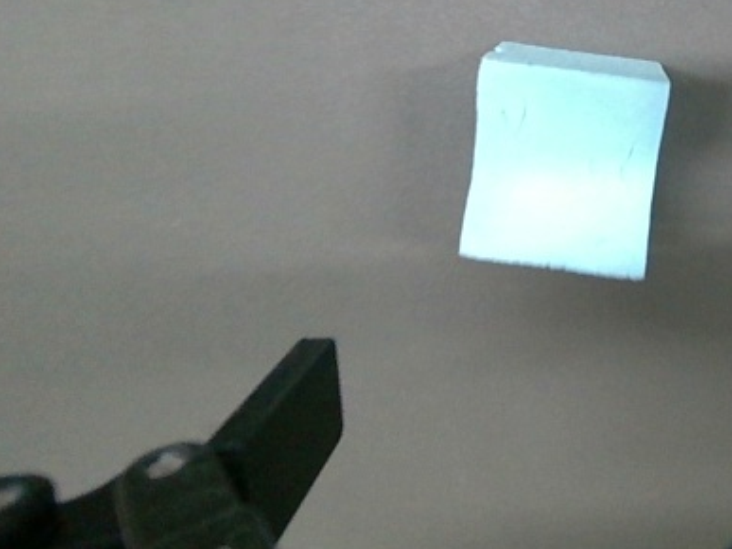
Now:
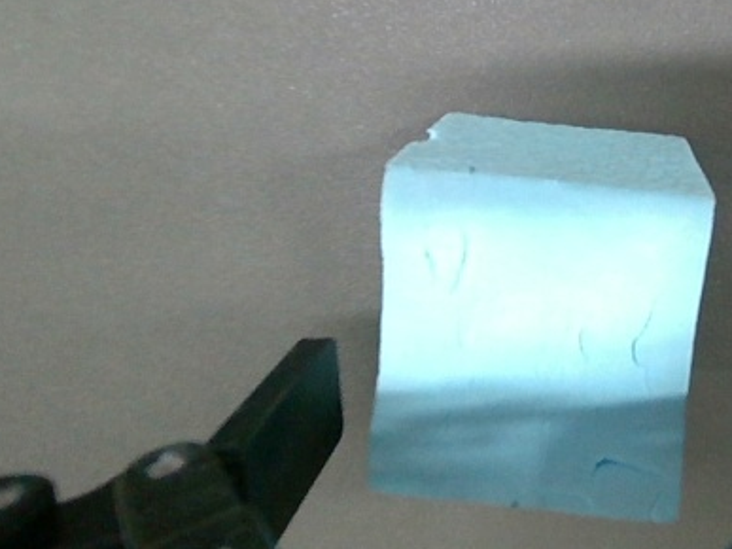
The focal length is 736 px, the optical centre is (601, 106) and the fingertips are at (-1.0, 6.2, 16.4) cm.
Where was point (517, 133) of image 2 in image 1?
[550, 53]
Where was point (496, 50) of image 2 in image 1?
[536, 2]
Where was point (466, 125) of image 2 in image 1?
[517, 47]
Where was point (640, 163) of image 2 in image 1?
[629, 69]
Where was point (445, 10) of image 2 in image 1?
out of view
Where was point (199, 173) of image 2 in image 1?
[332, 77]
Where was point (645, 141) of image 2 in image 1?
[633, 62]
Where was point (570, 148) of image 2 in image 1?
[586, 63]
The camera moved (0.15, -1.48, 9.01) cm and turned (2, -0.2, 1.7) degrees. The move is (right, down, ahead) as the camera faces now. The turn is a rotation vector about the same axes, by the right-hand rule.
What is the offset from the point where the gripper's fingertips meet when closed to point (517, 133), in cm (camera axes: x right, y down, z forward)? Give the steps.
Match in image 1: (550, 53)
Lens distortion: small
With the camera's turn undone = (550, 53) rotated by (-2, 0.2, -1.7) degrees = (552, 80)
Shift in y = 80 − 133 = -53 px
Pixels from centre = 80 − 106 = -26 px
Depth = (focal length × move down − pixels from centre × move ahead) ÷ shift = (736 × (-1.48) − (-26) × 9.01) ÷ (-53) = (-1089.28 − (-234.26)) ÷ (-53) = -855.02 ÷ (-53) = 16.1 cm
Right of the camera = (x − centre x) × depth ÷ focal length = (517 − 601) × 16.1 ÷ 736 = -1.8 cm
Down from the camera = (y − centre y) × depth ÷ focal length = (133 − 106) × 16.1 ÷ 736 = 0.6 cm
Offset = (right, down, depth) − fingertips = (-1.8, 0.6, 16.1) − (-1.0, 6.2, 16.4) = (-0.8, -5.6, -0.3) cm
Between the fingers? no
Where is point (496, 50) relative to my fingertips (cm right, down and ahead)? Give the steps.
Match in image 1: (536, 2)
Lens distortion: small
With the camera's turn undone = (536, 2) rotated by (-2, 0.2, -1.7) degrees = (536, 30)
Shift in x = 536 − 496 = 40 px
Pixels from centre = 536 − 601 = -65 px
Depth = (focal length × move right − pixels from centre × move ahead) ÷ shift = (736 × 0.15 − (-65) × 9.01) ÷ 40 = (110.4 − (-585.65)) ÷ 40 = 696.05 ÷ 40 = 17.4 cm
Right of the camera = (x − centre x) × depth ÷ focal length = (496 − 601) × 17.4 ÷ 736 = -2.5 cm
Down from the camera = (y − centre y) × depth ÷ focal length = (50 − 106) × 17.4 ÷ 736 = -1.3 cm
Offset = (right, down, depth) − fingertips = (-2.5, -1.3, 17.4) − (-1.0, 6.2, 16.4) = (-1.5, -7.5, 1.0) cm
Between the fingers? no
